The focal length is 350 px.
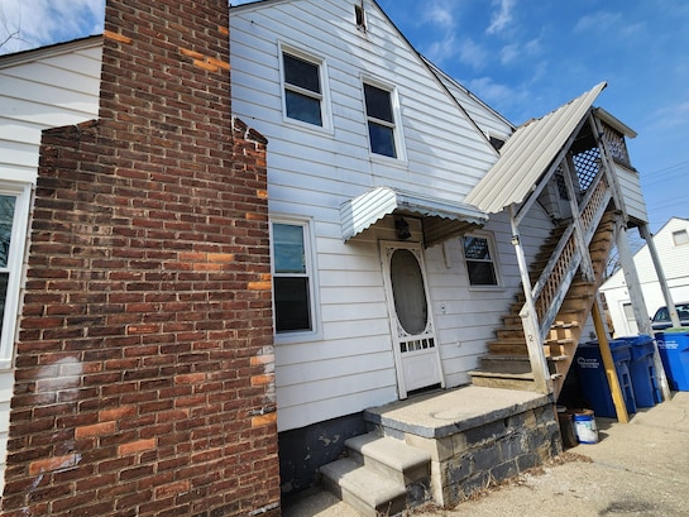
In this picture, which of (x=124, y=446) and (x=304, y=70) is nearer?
(x=124, y=446)

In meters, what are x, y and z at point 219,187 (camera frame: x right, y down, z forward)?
(-1.18, -0.67, 3.35)

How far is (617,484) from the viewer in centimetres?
321

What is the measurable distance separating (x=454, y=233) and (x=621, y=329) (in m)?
17.8

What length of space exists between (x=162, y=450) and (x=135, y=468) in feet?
0.61

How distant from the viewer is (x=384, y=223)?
5.28 metres

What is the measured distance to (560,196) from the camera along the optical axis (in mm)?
9050

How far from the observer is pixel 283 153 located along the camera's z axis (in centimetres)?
465

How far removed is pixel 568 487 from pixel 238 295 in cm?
369

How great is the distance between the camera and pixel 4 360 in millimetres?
2724

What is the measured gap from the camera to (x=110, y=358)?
8.51 ft

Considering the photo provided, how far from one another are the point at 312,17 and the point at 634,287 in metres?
7.81

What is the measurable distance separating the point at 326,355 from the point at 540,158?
4408 mm

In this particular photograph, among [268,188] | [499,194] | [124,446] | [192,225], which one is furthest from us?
[499,194]

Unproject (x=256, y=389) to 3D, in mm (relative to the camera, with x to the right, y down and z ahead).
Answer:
(-777, 1163, 3049)

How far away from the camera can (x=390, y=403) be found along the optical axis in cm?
449

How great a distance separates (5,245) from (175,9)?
107 inches

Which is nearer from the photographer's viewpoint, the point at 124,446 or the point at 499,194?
the point at 124,446

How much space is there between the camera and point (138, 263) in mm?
2847

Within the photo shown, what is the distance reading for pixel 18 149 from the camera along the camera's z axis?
3.15 m

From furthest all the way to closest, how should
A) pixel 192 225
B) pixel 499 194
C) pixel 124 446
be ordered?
1. pixel 499 194
2. pixel 192 225
3. pixel 124 446

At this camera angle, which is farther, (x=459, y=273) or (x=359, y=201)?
(x=459, y=273)

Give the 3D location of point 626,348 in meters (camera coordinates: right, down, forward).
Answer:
(4.58, 1.46, 5.48)
